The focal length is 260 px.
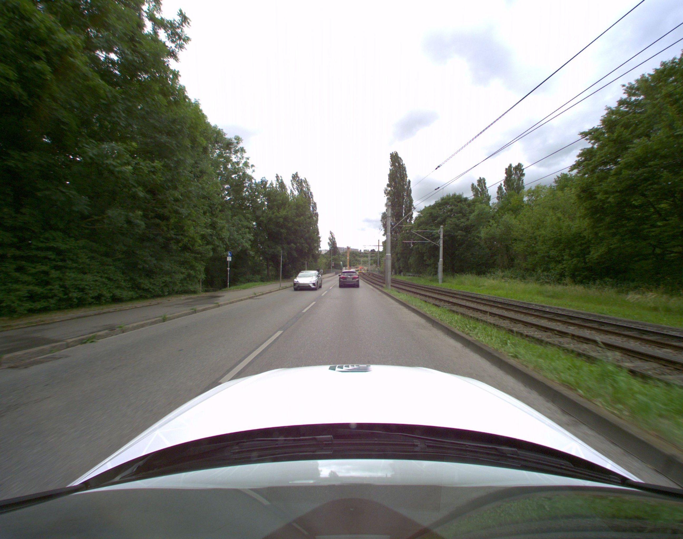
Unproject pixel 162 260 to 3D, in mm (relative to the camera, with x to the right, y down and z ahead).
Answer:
(-8636, -321, 11978)

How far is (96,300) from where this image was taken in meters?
9.18

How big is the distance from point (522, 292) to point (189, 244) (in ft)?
69.6

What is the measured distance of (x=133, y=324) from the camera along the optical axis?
6829 mm

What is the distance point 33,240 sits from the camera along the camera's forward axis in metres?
7.44

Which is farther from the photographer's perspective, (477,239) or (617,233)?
(477,239)

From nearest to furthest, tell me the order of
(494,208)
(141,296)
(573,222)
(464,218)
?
(141,296), (573,222), (464,218), (494,208)

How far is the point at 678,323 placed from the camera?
9.46 meters

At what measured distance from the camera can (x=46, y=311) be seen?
764 centimetres

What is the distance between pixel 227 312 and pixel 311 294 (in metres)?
6.59

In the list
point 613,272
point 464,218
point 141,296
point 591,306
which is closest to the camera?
point 141,296

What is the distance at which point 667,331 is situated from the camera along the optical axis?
8.84 meters

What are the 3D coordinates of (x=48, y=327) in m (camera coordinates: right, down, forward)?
(-7.47, 1.46, 6.40)

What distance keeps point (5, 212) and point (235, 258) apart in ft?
89.2

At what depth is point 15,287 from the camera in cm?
678

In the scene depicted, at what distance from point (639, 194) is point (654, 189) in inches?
80.8

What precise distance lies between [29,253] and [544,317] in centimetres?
1842

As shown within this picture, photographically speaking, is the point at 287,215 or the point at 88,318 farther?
the point at 287,215

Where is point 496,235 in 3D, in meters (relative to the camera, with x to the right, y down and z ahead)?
(17.06, -3.58, 28.95)

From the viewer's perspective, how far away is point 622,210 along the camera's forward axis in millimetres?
14572

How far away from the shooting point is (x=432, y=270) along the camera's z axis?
44.5 metres

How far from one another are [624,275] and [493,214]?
48.4 feet

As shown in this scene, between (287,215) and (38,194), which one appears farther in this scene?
(287,215)
